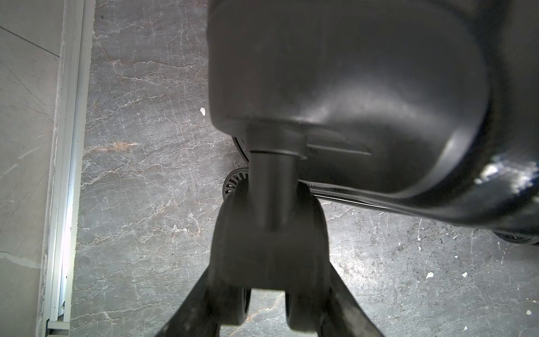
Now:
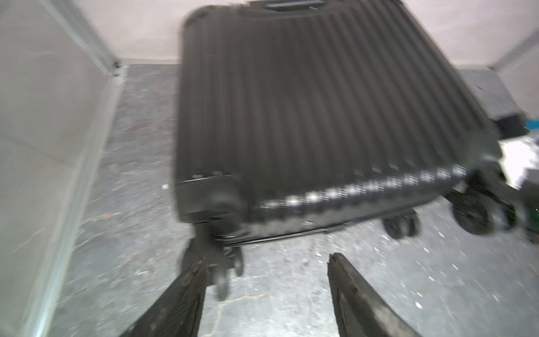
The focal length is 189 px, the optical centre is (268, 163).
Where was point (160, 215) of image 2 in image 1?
[199, 156]
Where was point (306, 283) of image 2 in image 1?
[395, 271]
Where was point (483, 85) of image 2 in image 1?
out of view
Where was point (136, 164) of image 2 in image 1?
[153, 64]
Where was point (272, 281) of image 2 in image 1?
[351, 263]
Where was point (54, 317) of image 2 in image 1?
[78, 265]
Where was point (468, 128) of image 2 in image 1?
moved
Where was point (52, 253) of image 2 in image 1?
[56, 183]
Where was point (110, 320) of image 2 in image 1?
[147, 279]
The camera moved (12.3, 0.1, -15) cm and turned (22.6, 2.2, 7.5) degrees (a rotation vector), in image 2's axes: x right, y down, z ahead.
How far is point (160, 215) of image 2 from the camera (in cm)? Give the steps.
Same point in image 1: (199, 156)
Lens distortion: small
Without the rotation = (199, 156) rotated by (-22.6, -2.2, -7.5) degrees = (190, 245)
Shift in x = 190 - 160 = 30 px
Pixels from centre = 190 - 268 = -78 px
Depth = (focal length × move right - pixels from centre × move ahead) / shift = (189 × 12.3 - (-78) × (-15)) / 30 = (2324.7 - 1170) / 30 = 1154.7 / 30 = 38.5 cm
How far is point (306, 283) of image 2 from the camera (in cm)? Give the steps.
Same point in image 1: (395, 271)
Lens distortion: small, but non-square pixels can throw off triangulation
Depth ≈ 35.2 cm
